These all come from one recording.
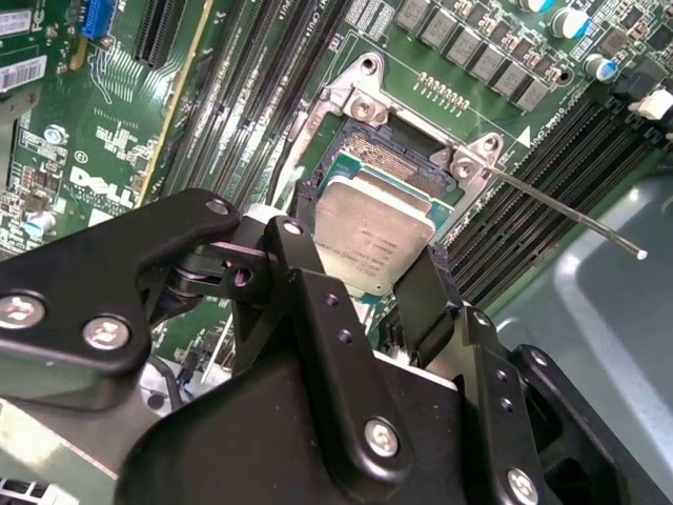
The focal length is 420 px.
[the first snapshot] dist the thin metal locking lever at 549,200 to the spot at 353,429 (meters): 0.100
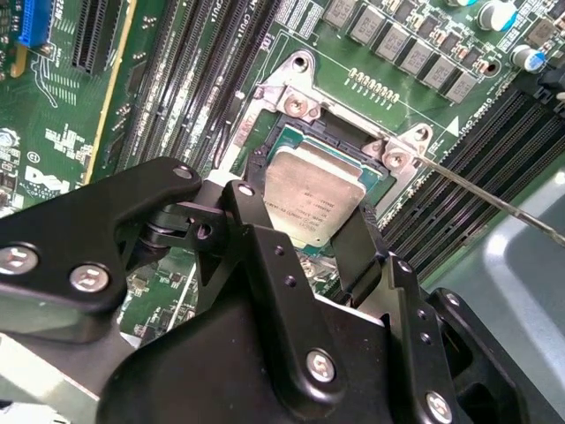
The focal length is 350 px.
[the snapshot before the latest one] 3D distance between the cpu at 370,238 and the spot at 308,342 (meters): 0.077
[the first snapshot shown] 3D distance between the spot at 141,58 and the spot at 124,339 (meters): 0.111
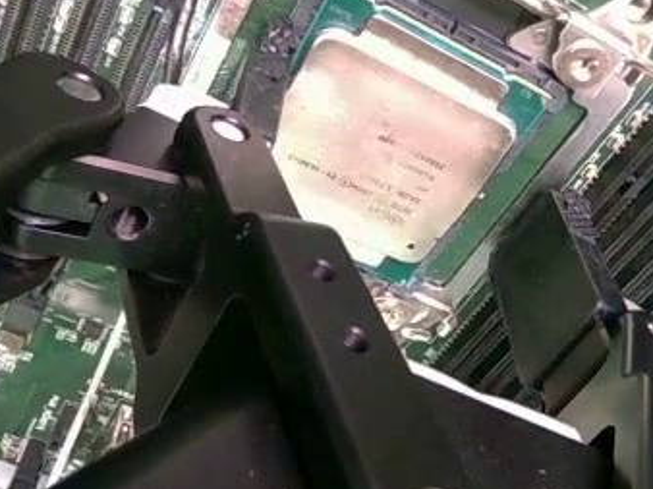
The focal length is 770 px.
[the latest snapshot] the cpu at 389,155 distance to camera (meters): 0.145
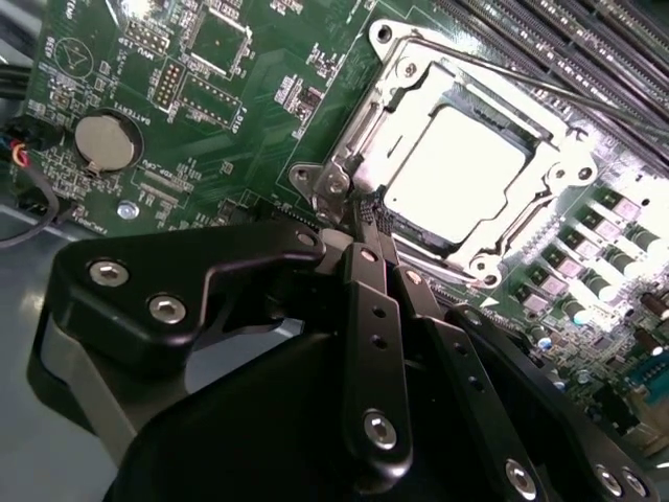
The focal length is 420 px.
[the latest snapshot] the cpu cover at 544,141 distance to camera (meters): 0.146
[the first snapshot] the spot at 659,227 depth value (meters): 0.159
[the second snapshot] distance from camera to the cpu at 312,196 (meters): 0.147
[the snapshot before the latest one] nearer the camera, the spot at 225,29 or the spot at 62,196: spot at 62,196
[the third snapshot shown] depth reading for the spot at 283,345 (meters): 0.079
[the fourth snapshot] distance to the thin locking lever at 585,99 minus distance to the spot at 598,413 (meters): -0.075
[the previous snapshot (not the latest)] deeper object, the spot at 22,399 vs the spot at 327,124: spot at 22,399
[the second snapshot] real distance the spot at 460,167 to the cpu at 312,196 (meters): 0.063
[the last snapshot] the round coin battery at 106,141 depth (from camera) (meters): 0.143
